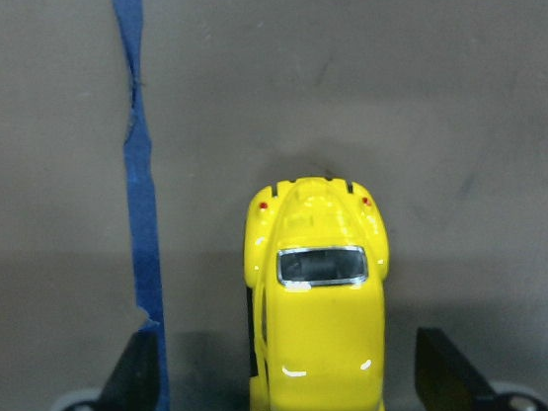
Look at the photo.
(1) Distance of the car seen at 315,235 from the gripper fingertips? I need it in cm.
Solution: 4.7
